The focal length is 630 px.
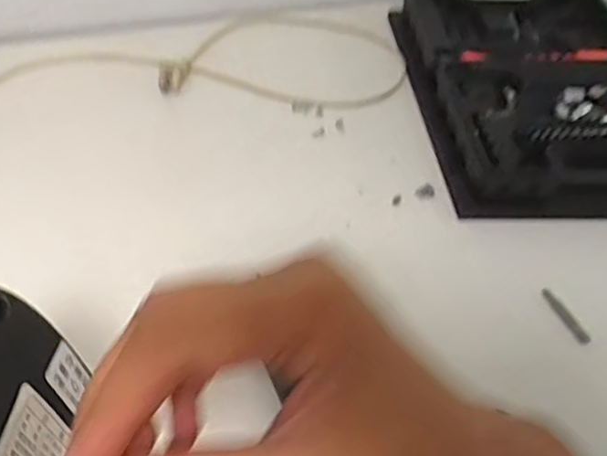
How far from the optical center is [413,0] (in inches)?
28.60

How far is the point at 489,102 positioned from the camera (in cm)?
59.8

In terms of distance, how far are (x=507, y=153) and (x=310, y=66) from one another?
242mm

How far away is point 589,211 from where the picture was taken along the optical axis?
52.1cm

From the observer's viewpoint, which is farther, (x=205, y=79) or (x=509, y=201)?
(x=205, y=79)

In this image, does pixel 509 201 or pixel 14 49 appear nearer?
pixel 509 201

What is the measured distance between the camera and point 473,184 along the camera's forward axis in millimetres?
525

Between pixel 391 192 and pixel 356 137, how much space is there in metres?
0.077

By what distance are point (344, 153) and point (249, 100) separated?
0.383 feet

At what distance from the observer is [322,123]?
0.595 meters

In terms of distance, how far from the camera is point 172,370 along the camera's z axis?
0.448 ft

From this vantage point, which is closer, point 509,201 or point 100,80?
point 509,201

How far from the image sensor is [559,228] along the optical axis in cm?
52.6

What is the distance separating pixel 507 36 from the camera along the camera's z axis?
0.705 meters

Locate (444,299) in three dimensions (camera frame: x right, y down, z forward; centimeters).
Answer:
(10.9, 5.8, 50.1)

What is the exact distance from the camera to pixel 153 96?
2.034ft

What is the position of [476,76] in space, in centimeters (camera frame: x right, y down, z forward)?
(15.2, -13.2, 60.2)

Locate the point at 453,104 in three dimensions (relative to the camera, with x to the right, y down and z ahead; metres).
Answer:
(0.127, -0.102, 0.573)

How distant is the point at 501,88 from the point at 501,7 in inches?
6.00

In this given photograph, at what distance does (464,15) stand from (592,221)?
0.294 metres

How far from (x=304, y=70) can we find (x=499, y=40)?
0.203 meters
